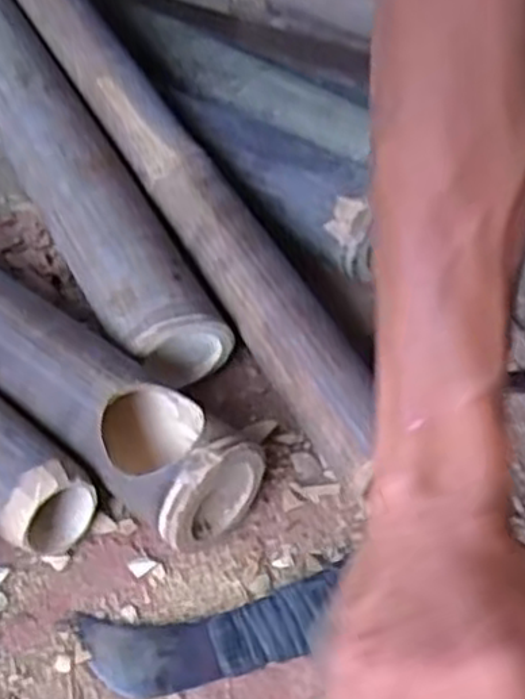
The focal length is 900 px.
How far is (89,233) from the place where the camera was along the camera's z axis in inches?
23.98

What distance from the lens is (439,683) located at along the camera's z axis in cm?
30.6

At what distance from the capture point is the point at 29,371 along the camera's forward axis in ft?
1.726

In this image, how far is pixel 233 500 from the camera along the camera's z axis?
51.0 centimetres

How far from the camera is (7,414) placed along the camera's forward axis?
50.5 centimetres

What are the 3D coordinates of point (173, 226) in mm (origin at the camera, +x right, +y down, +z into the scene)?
(-64, -85, 634)

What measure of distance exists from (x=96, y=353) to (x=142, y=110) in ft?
0.785

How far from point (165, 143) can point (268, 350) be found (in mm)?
185

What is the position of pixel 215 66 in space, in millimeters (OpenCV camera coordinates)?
(-44, -244, 802)

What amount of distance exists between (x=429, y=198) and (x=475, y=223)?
1.9cm

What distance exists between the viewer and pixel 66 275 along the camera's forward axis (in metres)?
0.695

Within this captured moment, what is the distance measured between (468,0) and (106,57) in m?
0.440

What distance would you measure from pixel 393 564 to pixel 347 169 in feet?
1.287

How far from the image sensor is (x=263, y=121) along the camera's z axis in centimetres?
74.8

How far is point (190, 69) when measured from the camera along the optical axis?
819 millimetres

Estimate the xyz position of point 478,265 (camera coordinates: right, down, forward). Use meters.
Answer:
(0.077, -0.030, 0.350)

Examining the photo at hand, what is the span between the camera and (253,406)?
60.4cm

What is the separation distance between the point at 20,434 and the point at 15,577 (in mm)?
82
